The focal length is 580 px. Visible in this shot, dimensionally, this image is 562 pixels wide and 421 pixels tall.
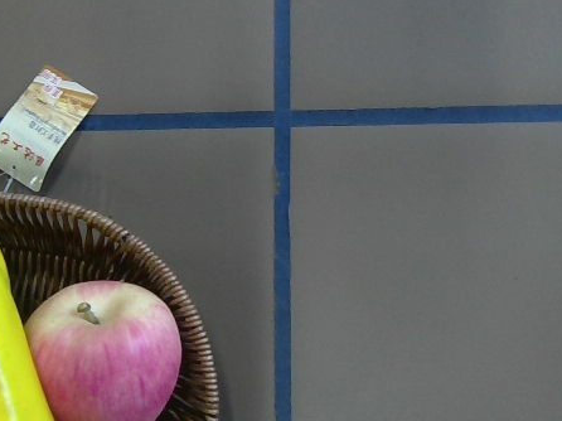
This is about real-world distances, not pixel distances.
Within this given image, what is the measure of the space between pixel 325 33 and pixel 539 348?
8.86 inches

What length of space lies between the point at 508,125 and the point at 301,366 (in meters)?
0.189

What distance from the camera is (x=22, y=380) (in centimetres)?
25.6

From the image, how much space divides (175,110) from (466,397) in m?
0.246

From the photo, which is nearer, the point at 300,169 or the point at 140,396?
the point at 140,396

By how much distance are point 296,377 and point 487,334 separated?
0.115 meters

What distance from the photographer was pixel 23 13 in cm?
37.0

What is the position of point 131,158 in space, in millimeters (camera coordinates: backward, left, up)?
(-364, 94, 33)

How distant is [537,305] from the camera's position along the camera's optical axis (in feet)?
1.128

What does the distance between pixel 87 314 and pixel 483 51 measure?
0.268m

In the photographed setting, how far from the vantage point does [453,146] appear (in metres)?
0.347

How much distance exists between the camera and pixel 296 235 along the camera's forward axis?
0.355m

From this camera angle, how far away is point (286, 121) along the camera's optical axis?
1.167 feet

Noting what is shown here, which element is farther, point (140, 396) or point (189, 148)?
point (189, 148)

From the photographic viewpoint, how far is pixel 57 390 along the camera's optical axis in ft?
0.898

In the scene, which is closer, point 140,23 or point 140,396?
point 140,396

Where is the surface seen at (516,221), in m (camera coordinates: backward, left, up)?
(-0.344, -0.137, -0.006)

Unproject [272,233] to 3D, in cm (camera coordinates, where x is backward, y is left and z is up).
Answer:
(-35.7, 0.5, -1.4)

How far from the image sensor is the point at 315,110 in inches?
13.94

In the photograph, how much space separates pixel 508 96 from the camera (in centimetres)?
34.4

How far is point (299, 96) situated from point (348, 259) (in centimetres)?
10.3
